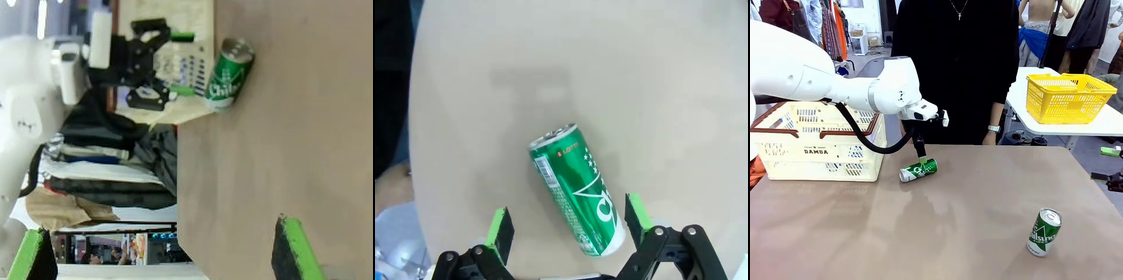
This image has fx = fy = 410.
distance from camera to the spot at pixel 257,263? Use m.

0.593 metres

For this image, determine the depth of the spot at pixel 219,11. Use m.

0.805 metres

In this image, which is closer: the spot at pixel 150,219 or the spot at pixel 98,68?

The spot at pixel 98,68

